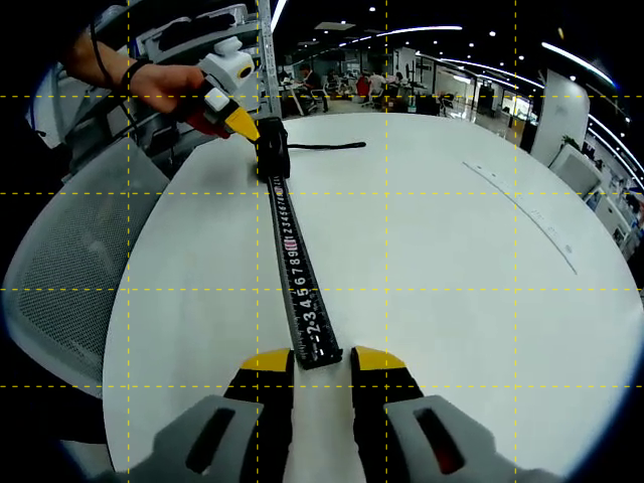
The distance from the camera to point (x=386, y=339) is 132 millimetres.
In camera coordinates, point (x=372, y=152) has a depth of 347 millimetres.
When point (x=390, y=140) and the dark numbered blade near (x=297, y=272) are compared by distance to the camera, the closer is the dark numbered blade near (x=297, y=272).
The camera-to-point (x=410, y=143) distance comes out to 388 millimetres.
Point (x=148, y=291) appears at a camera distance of 165 millimetres.
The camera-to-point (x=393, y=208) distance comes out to 229 millimetres.
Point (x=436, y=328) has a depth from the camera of 133 millimetres.
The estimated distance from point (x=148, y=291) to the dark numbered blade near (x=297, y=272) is 167 millimetres.
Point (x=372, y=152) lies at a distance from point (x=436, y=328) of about 314 millimetres.
